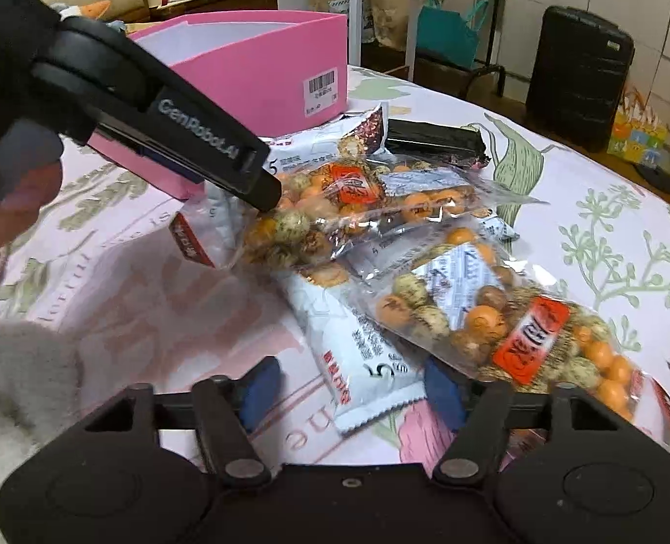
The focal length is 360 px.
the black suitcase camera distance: 973 mm
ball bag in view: True
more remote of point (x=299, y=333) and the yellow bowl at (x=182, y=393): Not in this picture
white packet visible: True
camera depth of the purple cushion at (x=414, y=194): Purple cushion not found
